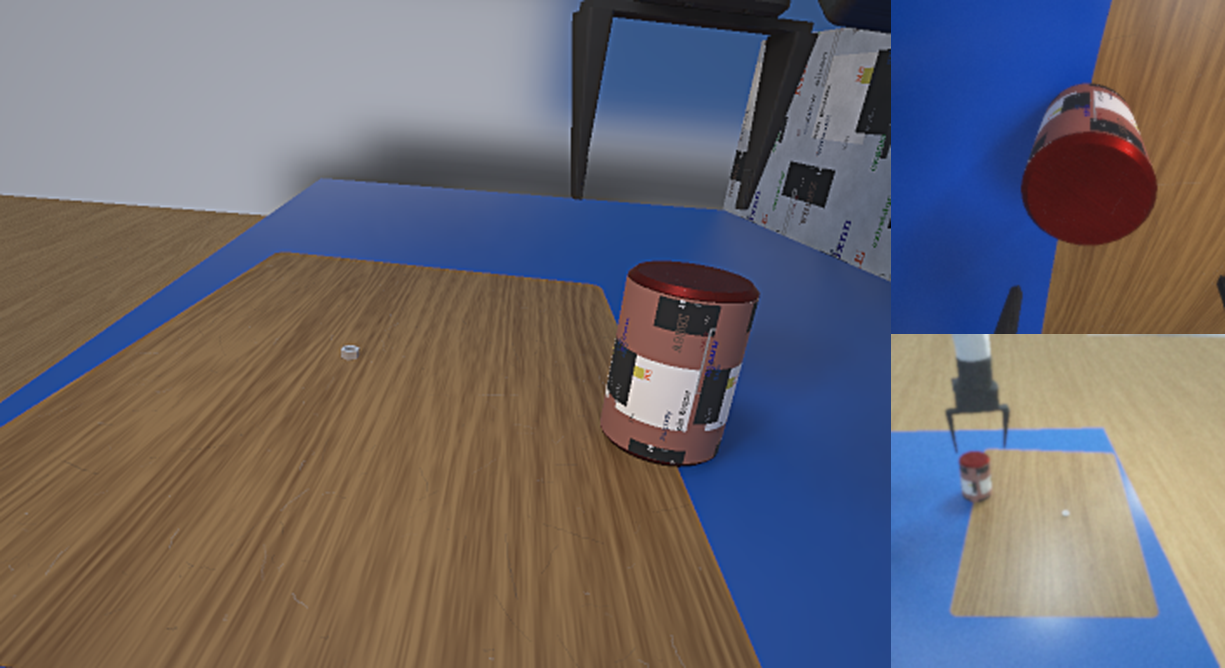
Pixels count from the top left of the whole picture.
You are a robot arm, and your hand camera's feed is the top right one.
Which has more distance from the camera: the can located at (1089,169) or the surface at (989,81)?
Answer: surface at (989,81)
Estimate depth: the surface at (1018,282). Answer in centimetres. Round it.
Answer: 36
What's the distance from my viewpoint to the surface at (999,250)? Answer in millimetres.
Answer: 335
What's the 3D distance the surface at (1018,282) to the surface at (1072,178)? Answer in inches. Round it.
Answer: 10
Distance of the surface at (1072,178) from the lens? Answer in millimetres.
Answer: 151
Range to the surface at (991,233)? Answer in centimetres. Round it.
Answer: 32
